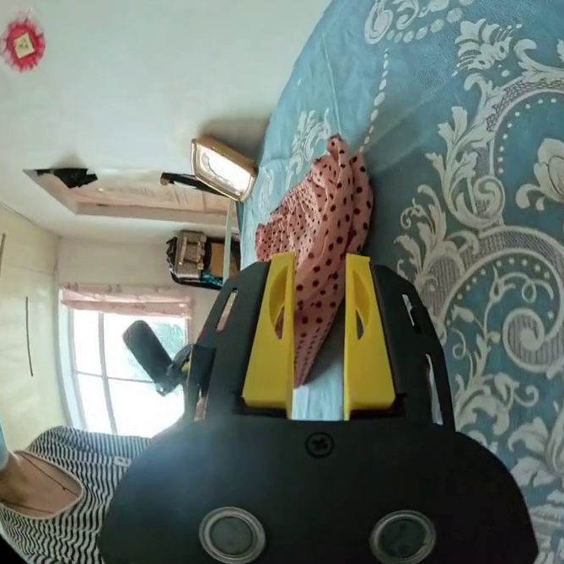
[request] Distance from the spot at pixel x=136, y=277 to the spot at pixel x=165, y=338? Measure in mm.
[reply] Approximately 1204 mm.
[request] How far into the scene is the spot at pixel x=459, y=97, counting from the camera? Measure in mm.
[reply] About 137 mm from the camera.
[request] Measured from the camera, is the spot at pixel x=520, y=277 farther than the spot at pixel x=136, y=277?
[reply] no
[request] Could you tell me how far apart the spot at pixel x=464, y=228 and the spot at pixel x=459, y=97 really are? Measure in mm.
[reply] Estimated: 134 mm.
[request] What's the camera depth reading for the spot at pixel x=464, y=228? Measure in mm.
[reply] Its depth is about 157 mm.
